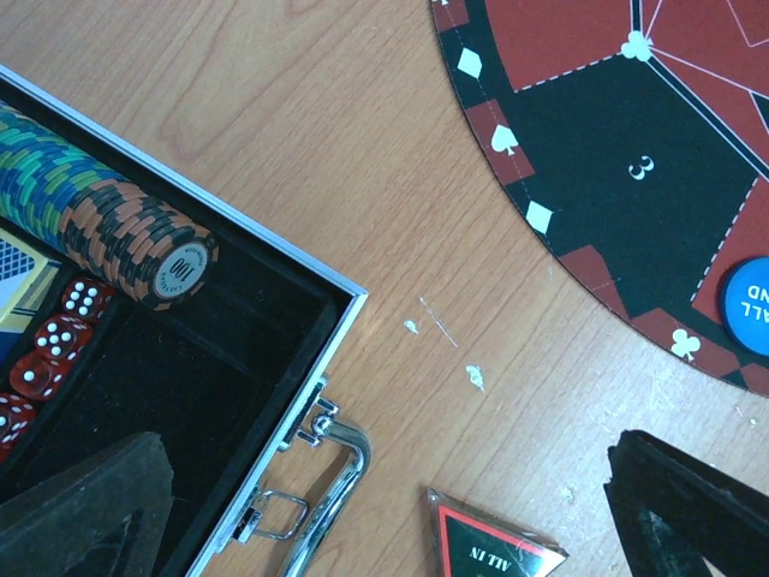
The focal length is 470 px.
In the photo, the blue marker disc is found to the right of the gripper.
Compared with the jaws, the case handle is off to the left.
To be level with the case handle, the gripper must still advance 3 in.
